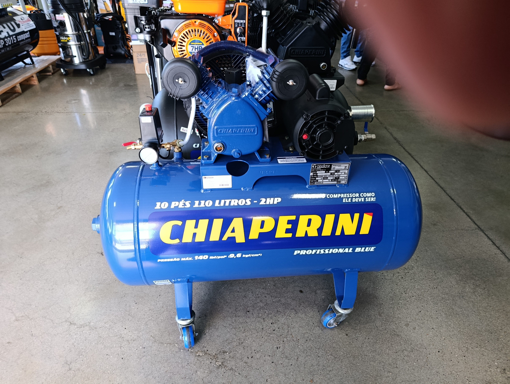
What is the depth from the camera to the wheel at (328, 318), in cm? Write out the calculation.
Opposite edges: (329, 305), (329, 328)
True size across the view ≈ 8.0 cm
Size in pixels = 328 - 305 = 23 px
Focal length ≈ 340 px
Depth = focal length × true size / size in pixels = 340 × 8.0 / 23 = 118.3 cm
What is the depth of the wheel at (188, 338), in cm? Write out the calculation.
Opposite edges: (187, 326), (189, 348)
True size across the view ≈ 7.3 cm
Size in pixels = √((189 - 187)² + (348 - 326)²) = 22 px
Depth = focal length × true size / size in pixels = 340 × 7.3 / 22 = 112.8 cm
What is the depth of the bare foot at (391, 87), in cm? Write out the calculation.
Opposite edges: (383, 88), (400, 85)
True size across the view ≈ 20.6 cm
Size in pixels = √((400 - 383)² + (88 - 85)²) = 17 px
Depth = focal length × true size / size in pixels = 340 × 20.6 / 17 = 412.0 cm
